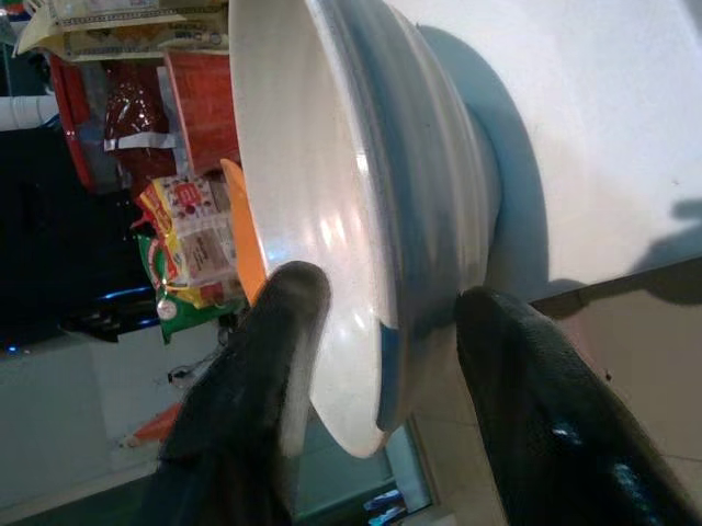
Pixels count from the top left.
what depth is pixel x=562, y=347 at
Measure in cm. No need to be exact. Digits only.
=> 7
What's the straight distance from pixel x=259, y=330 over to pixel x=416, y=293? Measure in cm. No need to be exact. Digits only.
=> 4
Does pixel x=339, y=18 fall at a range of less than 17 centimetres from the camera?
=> Yes
